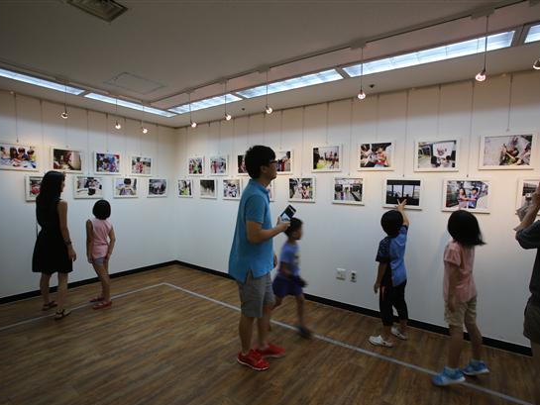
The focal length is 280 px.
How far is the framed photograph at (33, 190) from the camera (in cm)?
411.3
